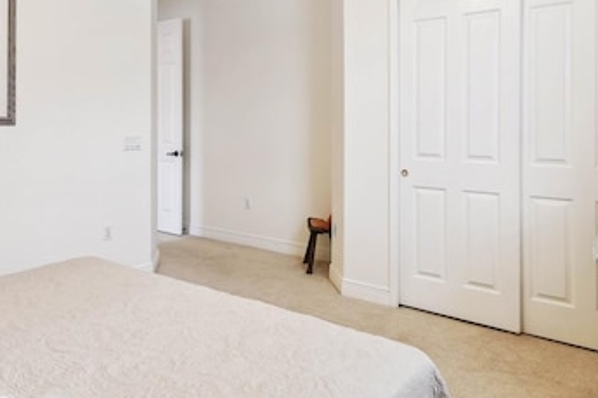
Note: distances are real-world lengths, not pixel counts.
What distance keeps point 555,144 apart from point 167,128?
3.65m

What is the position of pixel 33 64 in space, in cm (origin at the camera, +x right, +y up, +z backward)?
(-163, 83, -285)

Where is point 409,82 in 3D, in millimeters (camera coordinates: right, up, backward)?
(689, 741, -3033)

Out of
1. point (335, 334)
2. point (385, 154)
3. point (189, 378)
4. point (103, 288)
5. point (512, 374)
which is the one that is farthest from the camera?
point (385, 154)

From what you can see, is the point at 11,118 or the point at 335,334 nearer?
the point at 335,334

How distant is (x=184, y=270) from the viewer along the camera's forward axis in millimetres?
3938

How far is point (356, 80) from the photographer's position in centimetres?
322

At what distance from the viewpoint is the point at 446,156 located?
2.99 metres

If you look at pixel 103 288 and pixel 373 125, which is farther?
pixel 373 125

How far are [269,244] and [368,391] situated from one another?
138 inches

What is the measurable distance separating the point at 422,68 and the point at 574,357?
1.74 m

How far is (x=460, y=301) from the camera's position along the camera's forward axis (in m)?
3.08

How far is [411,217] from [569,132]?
1.00 metres

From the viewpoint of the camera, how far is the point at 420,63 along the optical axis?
2986 mm

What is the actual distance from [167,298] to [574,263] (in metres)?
2.14

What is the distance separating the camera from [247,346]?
4.39 ft

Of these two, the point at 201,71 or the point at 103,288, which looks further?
the point at 201,71

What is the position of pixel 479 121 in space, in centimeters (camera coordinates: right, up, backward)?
(104, 46, -285)

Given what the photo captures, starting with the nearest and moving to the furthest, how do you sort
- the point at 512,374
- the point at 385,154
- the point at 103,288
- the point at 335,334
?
the point at 335,334 → the point at 103,288 → the point at 512,374 → the point at 385,154

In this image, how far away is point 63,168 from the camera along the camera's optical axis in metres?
3.10

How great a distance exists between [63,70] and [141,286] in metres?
1.91

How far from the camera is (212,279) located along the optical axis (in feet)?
12.3

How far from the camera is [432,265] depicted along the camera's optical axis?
315cm
